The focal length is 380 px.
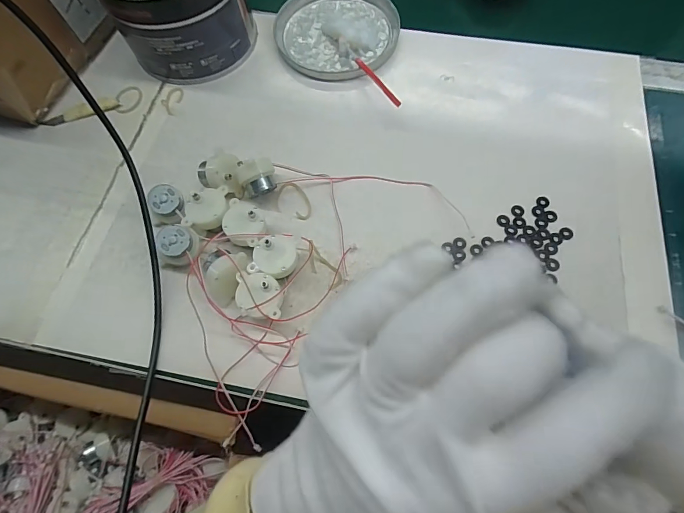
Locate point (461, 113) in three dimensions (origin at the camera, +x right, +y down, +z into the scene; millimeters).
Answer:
(115, -138, 357)

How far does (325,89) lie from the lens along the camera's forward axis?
37.7 cm

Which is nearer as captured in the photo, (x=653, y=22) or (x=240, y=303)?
(x=240, y=303)

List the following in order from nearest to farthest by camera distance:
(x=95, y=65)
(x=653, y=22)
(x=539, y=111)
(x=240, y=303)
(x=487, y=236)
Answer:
(x=240, y=303) < (x=487, y=236) < (x=539, y=111) < (x=95, y=65) < (x=653, y=22)

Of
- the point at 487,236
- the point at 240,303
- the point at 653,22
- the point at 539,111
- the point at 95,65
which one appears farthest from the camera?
the point at 653,22

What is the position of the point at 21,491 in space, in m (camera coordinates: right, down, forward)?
(-0.331, 0.243, 0.414)

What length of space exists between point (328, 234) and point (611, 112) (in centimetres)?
29.0

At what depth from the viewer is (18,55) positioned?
346 mm

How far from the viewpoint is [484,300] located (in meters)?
0.112

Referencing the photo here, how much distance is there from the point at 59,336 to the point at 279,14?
1.204 feet

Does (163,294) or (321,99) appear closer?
(163,294)

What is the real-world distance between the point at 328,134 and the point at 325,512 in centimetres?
30.0

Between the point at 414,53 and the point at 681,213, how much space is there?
286 millimetres

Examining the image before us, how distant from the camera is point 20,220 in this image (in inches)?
13.35

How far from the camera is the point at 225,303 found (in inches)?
10.96

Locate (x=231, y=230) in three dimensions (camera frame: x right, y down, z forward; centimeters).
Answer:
(-8.5, -2.0, 29.8)

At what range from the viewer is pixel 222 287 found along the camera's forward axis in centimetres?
27.8

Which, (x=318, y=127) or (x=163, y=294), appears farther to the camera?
(x=318, y=127)

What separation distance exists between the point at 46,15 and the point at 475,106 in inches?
15.87

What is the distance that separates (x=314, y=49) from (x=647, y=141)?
333 mm

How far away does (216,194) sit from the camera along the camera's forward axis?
0.312m

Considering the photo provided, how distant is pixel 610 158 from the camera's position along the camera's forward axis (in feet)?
1.076

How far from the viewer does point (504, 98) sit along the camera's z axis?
1.174 ft
